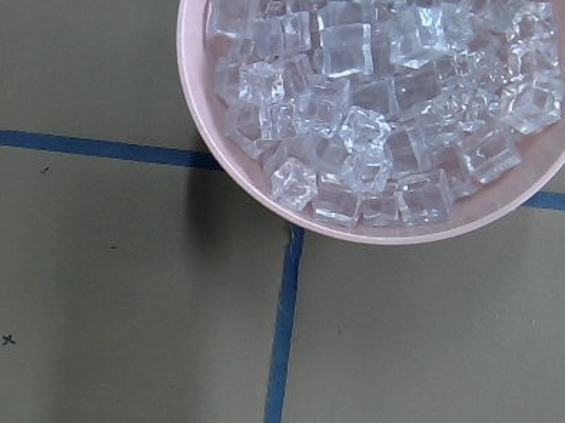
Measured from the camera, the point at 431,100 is 35.7 cm away.
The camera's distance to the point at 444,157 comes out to 35.8 cm.
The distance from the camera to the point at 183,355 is 39.7 cm.
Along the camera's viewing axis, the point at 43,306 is 39.8 cm out.
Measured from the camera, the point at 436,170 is 35.8 cm away.
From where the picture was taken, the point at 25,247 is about 40.2 cm away.
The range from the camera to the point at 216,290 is 40.3 cm.
